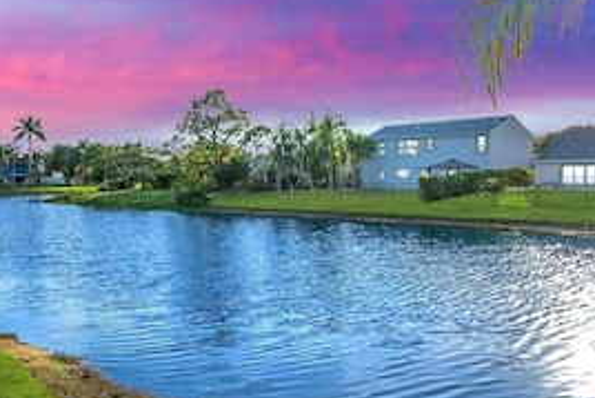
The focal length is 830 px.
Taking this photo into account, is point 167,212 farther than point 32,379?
Yes

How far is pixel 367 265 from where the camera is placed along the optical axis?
100ft

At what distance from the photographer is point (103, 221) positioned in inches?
2312

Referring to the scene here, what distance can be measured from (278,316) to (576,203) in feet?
115

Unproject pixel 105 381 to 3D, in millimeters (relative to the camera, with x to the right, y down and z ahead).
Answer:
(-2956, 2805, 12882)

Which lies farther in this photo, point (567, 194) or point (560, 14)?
point (567, 194)

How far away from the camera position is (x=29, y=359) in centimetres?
1377

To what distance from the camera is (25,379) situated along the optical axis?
34.7 ft

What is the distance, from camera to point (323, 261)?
106 ft

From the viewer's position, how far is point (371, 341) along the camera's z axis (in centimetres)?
1737

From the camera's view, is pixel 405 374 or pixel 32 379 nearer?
pixel 32 379

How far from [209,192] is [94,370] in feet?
217

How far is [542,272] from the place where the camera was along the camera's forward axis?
27.9 m

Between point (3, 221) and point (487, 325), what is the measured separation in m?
45.3

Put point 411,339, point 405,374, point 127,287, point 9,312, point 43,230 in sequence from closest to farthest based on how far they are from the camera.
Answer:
1. point 405,374
2. point 411,339
3. point 9,312
4. point 127,287
5. point 43,230

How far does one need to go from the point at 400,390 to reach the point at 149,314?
9.01m

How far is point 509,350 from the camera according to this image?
16477 mm

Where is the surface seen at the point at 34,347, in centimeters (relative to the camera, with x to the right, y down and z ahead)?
(-490, 277, 1558)

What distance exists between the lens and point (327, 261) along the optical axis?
106ft

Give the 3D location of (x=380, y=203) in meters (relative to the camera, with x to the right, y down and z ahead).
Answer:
(6.06, 0.31, 59.77)

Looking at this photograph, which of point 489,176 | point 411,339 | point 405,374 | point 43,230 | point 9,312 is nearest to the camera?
point 405,374

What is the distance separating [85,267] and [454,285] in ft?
45.1

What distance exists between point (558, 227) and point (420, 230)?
7.32 meters
